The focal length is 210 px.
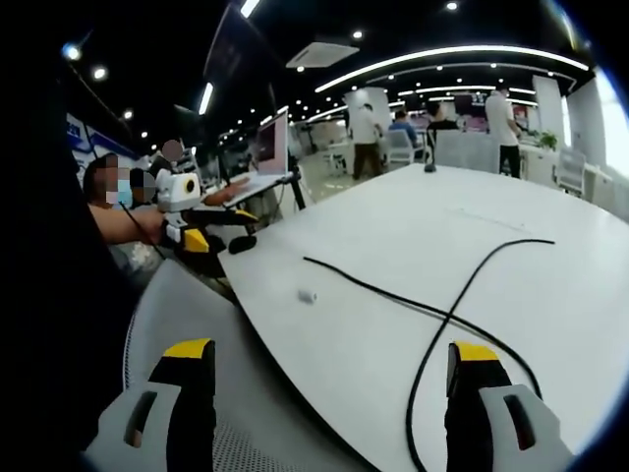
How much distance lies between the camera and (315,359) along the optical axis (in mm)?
249

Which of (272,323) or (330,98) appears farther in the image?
(330,98)

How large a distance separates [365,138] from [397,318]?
12.334 ft

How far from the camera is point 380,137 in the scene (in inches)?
130.39

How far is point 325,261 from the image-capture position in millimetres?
456

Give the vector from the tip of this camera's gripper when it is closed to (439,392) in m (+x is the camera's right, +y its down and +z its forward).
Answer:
(0.125, 0.104, 0.036)

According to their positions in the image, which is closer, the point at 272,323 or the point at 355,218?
the point at 272,323

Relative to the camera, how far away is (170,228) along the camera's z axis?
0.27 metres

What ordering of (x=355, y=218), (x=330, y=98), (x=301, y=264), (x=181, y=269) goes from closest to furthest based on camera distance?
(x=181, y=269) → (x=301, y=264) → (x=355, y=218) → (x=330, y=98)

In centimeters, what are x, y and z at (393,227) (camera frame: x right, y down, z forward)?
(18.0, -4.4, 51.8)

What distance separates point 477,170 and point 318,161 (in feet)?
16.17

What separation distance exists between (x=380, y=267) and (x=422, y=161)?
317.5 cm

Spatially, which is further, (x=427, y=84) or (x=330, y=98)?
(x=330, y=98)

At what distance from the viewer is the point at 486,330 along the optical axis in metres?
0.20

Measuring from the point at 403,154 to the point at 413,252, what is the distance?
298.3cm

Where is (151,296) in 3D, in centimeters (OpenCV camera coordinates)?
(-23.8, 7.2, 20.8)

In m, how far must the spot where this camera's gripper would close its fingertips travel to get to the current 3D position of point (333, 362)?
0.15

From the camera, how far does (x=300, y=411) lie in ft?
0.64

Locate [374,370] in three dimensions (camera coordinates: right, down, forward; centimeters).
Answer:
(6.2, 15.4, 21.6)

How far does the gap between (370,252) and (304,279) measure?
6.05 inches

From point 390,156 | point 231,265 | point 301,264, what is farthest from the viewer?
point 390,156

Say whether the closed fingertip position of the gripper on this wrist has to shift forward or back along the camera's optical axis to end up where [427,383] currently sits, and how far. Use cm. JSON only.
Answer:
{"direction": "forward", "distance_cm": 5.3}

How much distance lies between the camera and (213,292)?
0.38 metres

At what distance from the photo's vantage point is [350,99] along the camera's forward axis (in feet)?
15.16

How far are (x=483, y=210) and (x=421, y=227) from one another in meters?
0.23

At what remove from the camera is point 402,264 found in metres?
0.38

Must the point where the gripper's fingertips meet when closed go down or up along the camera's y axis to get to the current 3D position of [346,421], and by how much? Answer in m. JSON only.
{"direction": "down", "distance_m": 0.130}
